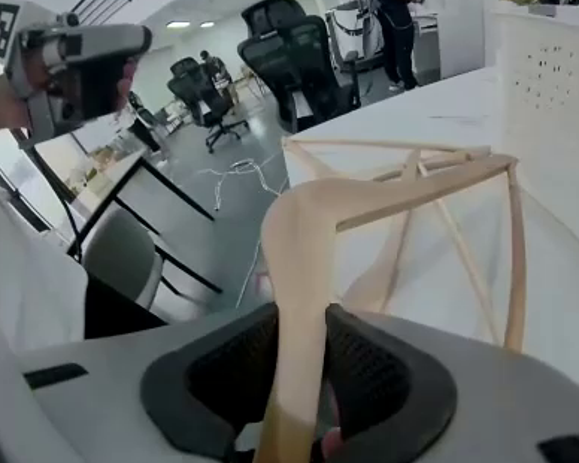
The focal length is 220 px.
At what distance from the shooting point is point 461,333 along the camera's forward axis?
0.572ft

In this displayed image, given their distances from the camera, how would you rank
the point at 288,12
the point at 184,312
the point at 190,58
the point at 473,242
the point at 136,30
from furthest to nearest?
the point at 190,58 → the point at 184,312 → the point at 288,12 → the point at 473,242 → the point at 136,30

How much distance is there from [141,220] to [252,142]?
145.7 centimetres

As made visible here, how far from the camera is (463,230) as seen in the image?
22.9 centimetres

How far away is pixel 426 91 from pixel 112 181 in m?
1.47

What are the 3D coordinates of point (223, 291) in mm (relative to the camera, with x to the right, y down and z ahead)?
(-380, 352, 1284)

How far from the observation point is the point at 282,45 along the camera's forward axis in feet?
2.96

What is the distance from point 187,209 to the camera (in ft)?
6.64

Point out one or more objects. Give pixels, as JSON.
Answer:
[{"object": "hanger", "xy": [306, 257]}]

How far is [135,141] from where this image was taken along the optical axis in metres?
3.78

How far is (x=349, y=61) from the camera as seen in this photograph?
3.648 feet

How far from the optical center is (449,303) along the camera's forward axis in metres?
0.20

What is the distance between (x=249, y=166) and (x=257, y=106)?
1990mm

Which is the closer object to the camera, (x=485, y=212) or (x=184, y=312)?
(x=485, y=212)

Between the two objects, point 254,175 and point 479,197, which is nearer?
point 479,197

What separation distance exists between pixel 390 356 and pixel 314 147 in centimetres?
46.4

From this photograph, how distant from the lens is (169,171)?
293.0 centimetres

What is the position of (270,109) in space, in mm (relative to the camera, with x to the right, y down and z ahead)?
(-302, -1823, 3082)
